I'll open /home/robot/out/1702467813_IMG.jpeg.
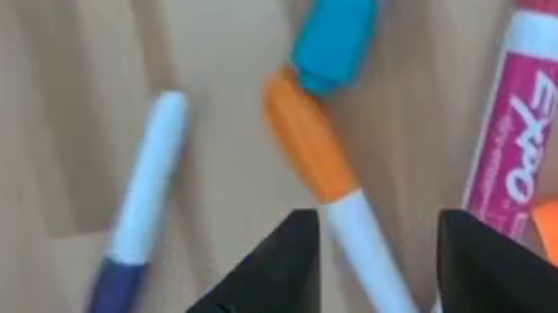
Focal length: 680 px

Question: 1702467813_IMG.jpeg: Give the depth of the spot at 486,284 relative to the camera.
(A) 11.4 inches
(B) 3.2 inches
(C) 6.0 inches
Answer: (B)

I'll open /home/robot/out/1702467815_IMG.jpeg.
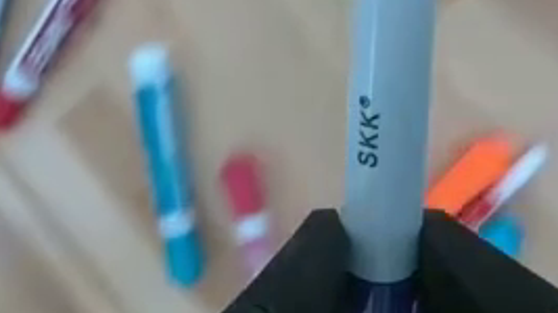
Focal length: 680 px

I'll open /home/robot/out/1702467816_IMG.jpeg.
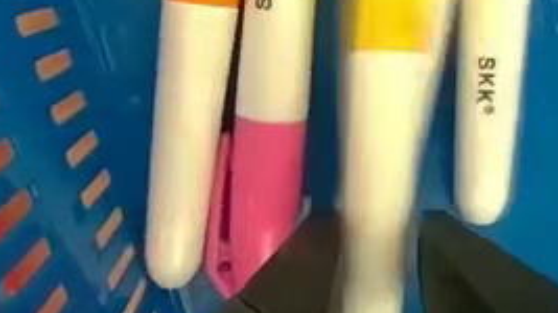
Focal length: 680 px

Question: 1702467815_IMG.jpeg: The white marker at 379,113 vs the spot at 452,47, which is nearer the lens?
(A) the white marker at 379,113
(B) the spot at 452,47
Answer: (A)

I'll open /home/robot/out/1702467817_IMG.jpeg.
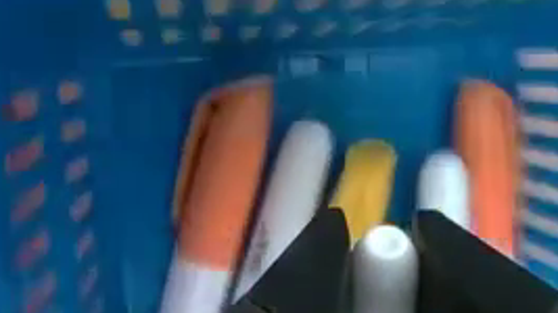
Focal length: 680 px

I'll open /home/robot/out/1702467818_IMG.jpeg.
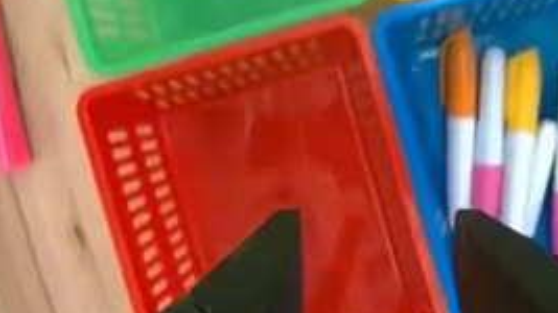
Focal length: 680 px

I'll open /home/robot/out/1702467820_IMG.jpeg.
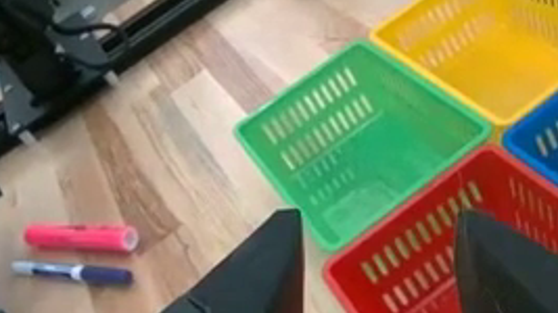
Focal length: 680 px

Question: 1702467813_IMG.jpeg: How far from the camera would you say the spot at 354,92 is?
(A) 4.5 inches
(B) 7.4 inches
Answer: (B)

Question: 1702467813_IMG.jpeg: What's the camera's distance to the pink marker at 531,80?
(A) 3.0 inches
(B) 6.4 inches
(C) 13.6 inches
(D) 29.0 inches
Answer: (B)

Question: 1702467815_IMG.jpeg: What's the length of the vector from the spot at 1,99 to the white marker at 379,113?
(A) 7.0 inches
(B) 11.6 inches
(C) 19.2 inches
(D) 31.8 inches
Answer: (B)

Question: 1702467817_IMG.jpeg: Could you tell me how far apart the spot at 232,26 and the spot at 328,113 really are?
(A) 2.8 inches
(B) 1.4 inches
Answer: (B)

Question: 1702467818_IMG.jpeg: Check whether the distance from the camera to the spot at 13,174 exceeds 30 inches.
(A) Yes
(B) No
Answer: (B)

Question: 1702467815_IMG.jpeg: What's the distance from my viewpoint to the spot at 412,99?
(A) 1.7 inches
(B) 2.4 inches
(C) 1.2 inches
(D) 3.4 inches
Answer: (D)

